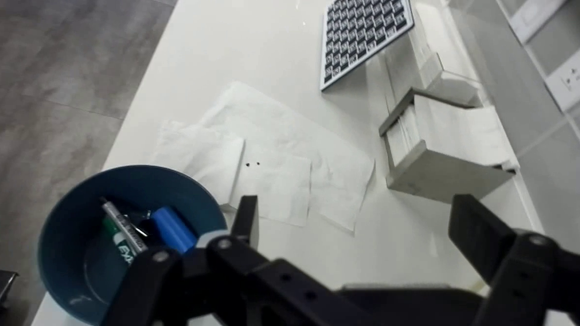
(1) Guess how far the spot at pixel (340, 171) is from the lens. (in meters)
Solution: The camera is 0.578 m from the spot at pixel (340, 171).
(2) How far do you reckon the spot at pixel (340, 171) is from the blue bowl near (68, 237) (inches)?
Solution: Looks like 14.9 in.
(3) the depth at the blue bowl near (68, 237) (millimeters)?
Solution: It's about 348 mm away.
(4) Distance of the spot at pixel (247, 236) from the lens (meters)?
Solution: Estimated at 0.125 m.
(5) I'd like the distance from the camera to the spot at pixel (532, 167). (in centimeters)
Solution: 57.4 cm, roughly.
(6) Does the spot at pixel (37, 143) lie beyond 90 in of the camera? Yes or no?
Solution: no
